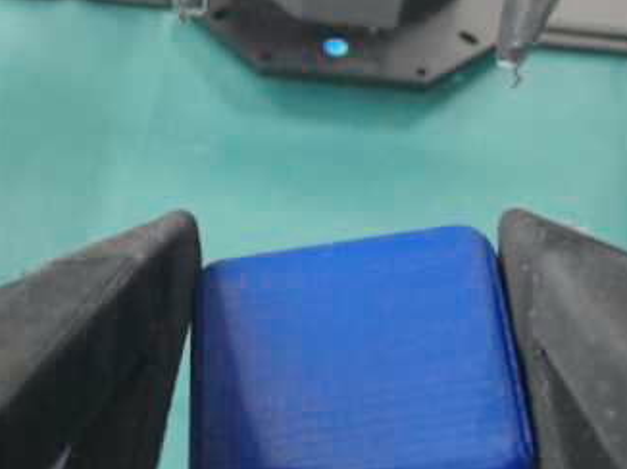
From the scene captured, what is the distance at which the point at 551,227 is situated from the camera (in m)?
0.14

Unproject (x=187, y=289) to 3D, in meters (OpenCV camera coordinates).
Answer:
(-0.015, 0.007, 0.153)

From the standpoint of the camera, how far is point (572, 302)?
0.11m

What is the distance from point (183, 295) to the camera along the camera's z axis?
0.15 metres

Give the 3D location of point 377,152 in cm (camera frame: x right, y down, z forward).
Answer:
(3.0, -3.9, 58.8)

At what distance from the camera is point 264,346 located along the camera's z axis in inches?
5.75

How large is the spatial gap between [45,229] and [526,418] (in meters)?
0.43

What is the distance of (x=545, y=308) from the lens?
0.12m

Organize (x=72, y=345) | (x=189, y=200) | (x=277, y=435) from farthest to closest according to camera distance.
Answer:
1. (x=189, y=200)
2. (x=277, y=435)
3. (x=72, y=345)

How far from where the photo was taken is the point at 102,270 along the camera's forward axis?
0.410ft

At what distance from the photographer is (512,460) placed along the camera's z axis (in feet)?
0.42

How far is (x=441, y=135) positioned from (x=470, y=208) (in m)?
0.04

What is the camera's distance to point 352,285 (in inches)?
5.95

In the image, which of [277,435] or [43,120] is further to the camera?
[43,120]

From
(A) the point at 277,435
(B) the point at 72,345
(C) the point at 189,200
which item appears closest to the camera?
(B) the point at 72,345

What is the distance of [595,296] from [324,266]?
4.8cm

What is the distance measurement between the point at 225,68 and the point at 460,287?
478 millimetres

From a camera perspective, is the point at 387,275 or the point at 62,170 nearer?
the point at 387,275

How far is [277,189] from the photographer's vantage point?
57.0cm

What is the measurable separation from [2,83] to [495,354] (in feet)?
1.61

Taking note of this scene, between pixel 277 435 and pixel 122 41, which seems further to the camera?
pixel 122 41

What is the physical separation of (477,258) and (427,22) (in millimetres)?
480

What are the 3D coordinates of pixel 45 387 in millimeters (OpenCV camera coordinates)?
(-22, 12, 104)
